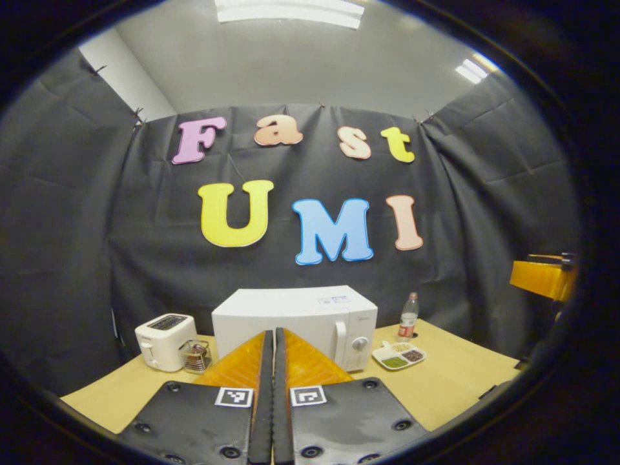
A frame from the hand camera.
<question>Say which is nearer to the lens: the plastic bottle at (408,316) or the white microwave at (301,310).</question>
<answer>The white microwave</answer>
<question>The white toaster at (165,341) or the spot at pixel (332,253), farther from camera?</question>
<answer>The spot at pixel (332,253)</answer>
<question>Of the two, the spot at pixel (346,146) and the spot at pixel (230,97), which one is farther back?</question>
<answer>The spot at pixel (230,97)</answer>
